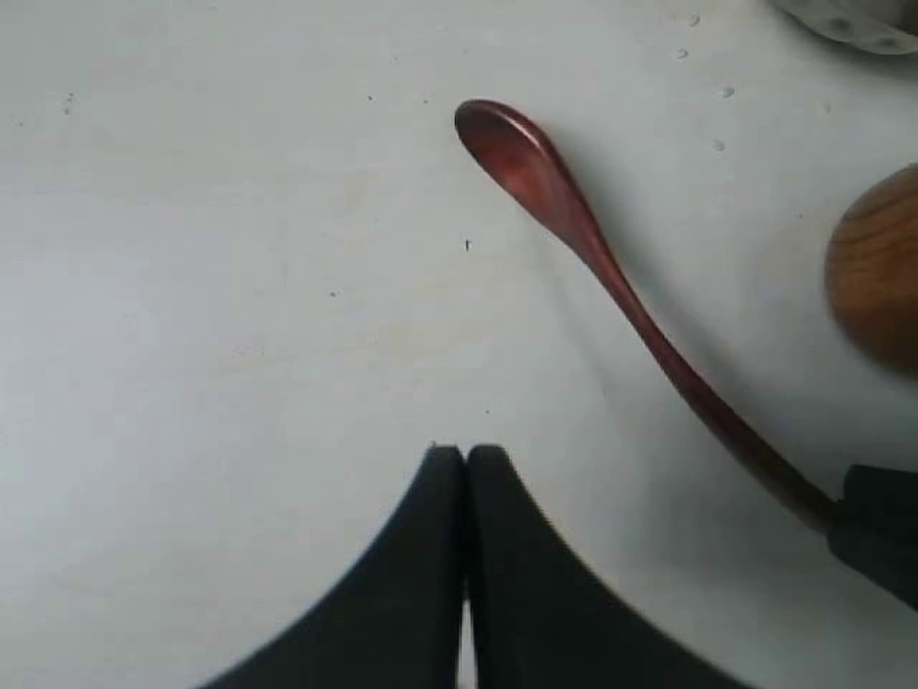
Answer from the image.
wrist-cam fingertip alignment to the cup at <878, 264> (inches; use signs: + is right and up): [5, 0]
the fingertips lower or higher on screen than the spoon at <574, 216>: lower
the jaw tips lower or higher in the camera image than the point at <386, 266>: lower
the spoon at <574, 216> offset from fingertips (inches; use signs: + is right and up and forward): [1, 1, 5]
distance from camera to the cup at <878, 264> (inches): 8
